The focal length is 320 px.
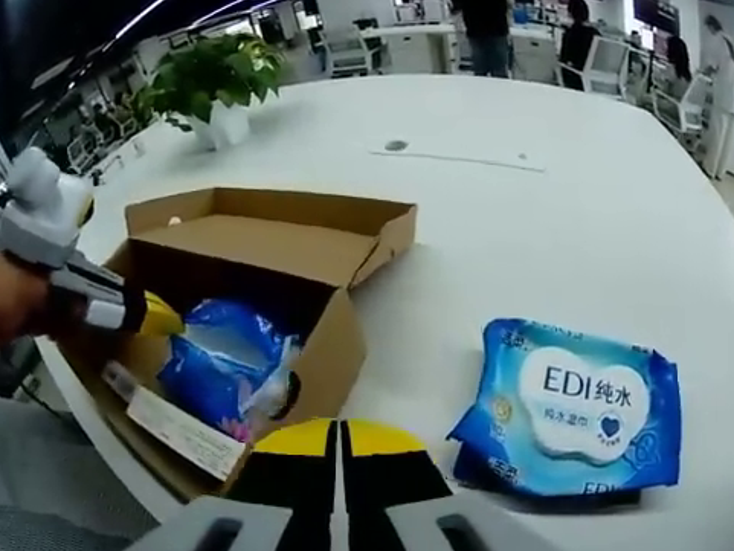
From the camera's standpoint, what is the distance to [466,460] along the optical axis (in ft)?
0.60

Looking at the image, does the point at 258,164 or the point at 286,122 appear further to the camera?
the point at 286,122

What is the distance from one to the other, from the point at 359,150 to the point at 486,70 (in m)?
2.46

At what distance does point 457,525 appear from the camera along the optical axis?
0.05m

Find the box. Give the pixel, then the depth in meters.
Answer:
(351,345), 0.224 meters

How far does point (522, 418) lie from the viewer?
17.0 cm

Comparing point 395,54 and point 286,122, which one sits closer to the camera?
point 286,122

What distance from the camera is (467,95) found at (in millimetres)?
689

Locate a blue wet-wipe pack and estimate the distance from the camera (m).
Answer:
[563,406], 0.167 m

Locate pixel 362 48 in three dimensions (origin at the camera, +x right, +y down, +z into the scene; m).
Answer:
(0.010, -2.282, 2.645)

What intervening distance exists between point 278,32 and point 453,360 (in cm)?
620.2

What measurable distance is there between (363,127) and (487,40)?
2314 millimetres

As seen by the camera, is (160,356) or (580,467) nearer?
(580,467)

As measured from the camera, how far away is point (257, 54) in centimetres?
59.2

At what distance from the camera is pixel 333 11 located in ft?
13.09

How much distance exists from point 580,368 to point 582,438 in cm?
5.0

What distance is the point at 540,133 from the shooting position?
1.657 feet

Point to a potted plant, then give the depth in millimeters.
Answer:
[214, 78], 545 millimeters

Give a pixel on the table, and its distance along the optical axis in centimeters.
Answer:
(534, 223), 34.1 centimeters

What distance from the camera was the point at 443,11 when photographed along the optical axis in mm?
3729

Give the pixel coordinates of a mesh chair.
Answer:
(31, 527)

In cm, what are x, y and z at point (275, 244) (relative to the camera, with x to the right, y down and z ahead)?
(-8.4, -2.8, 28.6)
